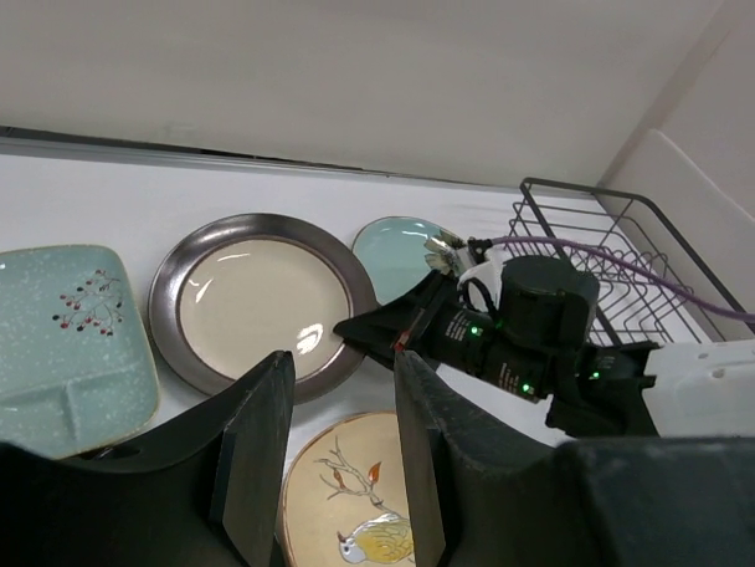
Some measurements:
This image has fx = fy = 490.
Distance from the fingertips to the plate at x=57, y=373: 36 centimetres.
